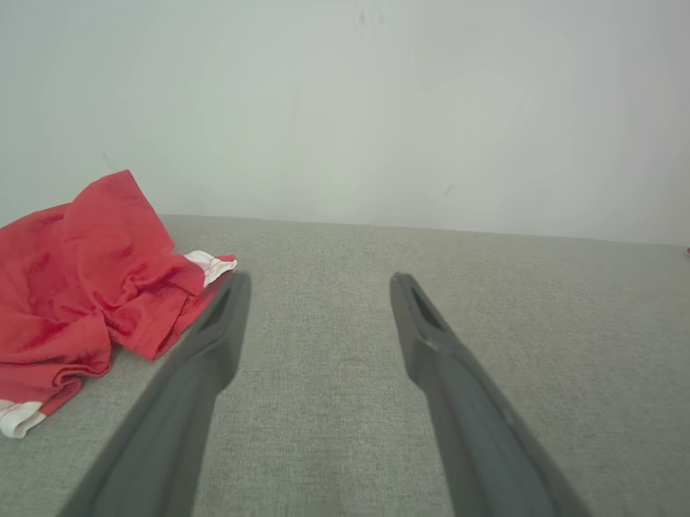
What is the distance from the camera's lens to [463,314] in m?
0.291

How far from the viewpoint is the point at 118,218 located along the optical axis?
29.0 cm

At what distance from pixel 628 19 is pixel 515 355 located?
1.925 feet

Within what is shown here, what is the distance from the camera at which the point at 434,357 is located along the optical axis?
78 millimetres

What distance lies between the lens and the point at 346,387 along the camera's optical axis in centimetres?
21.6

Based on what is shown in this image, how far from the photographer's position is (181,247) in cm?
34.7

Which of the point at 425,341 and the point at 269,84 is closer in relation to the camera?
the point at 425,341

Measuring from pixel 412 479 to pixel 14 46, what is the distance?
74.1cm

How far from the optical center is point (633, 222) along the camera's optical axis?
0.698 m

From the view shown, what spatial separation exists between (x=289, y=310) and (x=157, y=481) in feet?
0.726

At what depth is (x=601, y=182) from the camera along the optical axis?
0.654 meters

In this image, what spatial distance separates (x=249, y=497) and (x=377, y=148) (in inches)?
20.94

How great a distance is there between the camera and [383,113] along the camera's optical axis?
1.843 ft

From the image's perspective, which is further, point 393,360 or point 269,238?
point 269,238

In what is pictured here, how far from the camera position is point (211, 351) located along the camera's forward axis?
7.3cm

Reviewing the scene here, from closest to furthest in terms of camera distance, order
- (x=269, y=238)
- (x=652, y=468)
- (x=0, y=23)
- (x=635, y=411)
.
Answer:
1. (x=652, y=468)
2. (x=635, y=411)
3. (x=269, y=238)
4. (x=0, y=23)

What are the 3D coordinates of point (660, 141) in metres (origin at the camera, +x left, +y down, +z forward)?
(-0.537, -0.201, 0.628)

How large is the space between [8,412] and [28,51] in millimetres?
580

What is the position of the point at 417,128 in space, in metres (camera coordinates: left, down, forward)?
(-0.115, -0.211, 0.578)

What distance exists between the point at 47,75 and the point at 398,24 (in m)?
0.536

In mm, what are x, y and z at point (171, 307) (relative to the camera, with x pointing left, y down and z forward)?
(131, 37, 247)

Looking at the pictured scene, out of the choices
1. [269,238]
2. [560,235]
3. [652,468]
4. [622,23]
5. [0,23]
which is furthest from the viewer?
[560,235]
